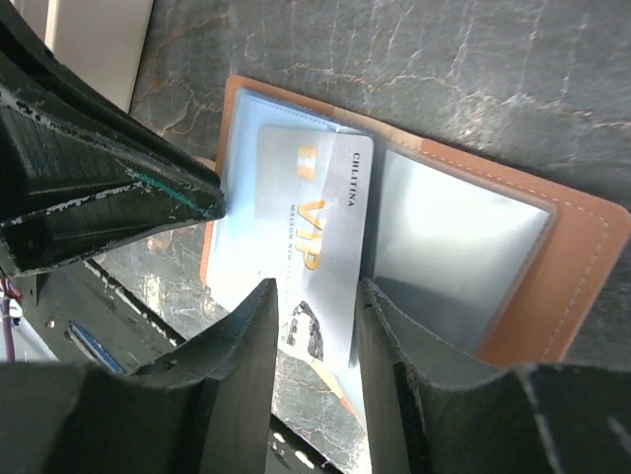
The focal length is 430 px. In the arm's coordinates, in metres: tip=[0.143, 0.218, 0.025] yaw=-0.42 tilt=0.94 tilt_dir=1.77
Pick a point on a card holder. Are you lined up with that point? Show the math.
Card holder: pixel (530, 331)
Going straight down, the gripper lands at: (331, 281)
Gap right in the image ≈ 0.066 m
Gap up in the image ≈ -0.006 m
Image right, in the arm's axes = (cos(yaw), sin(yaw)) = (cos(-0.42), sin(-0.42)) = (0.913, -0.408)
Image up, in the arm's axes = (-sin(yaw), cos(yaw)) = (0.408, 0.913)
Move = gap right × image right + gap up × image up = 0.066 × (0.913, -0.408) + (-0.006) × (0.408, 0.913) = (0.058, -0.032) m
New position = tip + move = (0.143, 0.218) + (0.058, -0.032) = (0.201, 0.186) m
Length of the move = √(0.058² + (-0.032)²) = 0.066 m
Lined up (within 0.02 m)? 0.066 ≥ 0.02, so no
